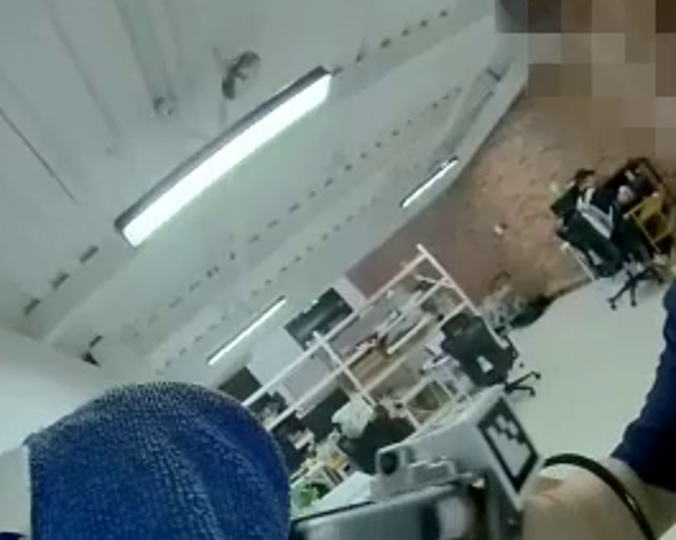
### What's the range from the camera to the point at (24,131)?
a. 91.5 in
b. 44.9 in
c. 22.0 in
b.

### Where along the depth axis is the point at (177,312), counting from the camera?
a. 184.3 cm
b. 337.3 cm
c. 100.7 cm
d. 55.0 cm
b.

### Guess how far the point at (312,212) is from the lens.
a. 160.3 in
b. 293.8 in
a.

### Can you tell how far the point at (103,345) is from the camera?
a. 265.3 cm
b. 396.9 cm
a.

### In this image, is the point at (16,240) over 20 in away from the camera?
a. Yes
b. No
a.

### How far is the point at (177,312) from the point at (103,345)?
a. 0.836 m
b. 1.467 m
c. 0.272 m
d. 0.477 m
a.

